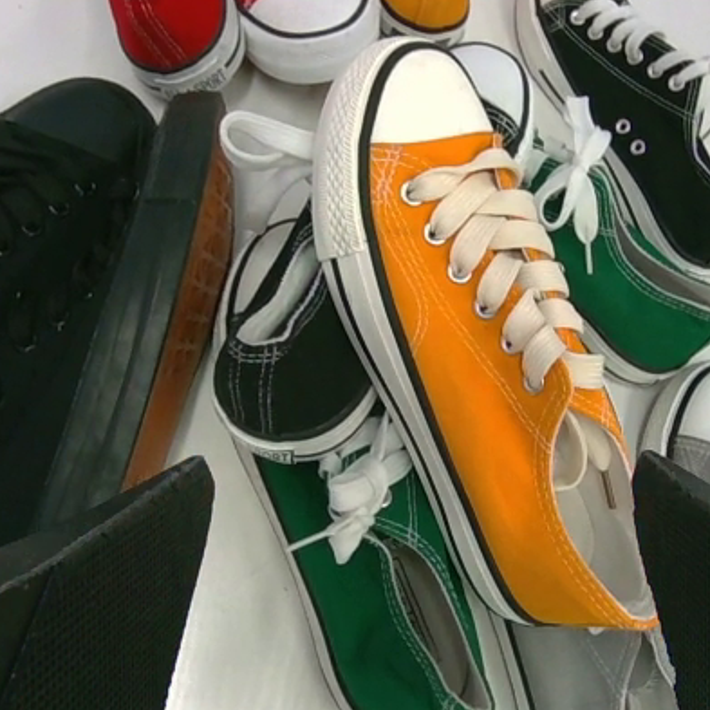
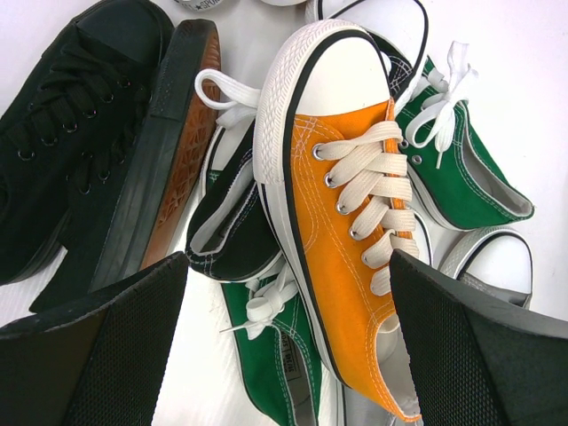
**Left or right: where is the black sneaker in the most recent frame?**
left

